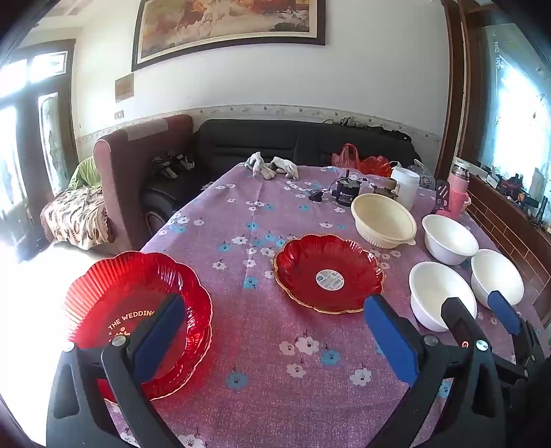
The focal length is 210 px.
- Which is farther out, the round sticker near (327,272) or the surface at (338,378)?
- Between the round sticker near (327,272) and the surface at (338,378), the more distant from the lens is the round sticker near (327,272).
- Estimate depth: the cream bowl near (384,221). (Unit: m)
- The cream bowl near (384,221) sits 0.44 m from the camera.
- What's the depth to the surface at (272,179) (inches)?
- The surface at (272,179) appears at a camera distance of 26 in.
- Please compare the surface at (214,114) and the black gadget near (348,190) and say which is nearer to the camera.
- In this photo, of the surface at (214,114) and the black gadget near (348,190), the one closer to the camera is the black gadget near (348,190).
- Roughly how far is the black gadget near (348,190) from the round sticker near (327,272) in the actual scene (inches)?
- The black gadget near (348,190) and the round sticker near (327,272) are 10 in apart.
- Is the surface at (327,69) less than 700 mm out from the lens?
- No
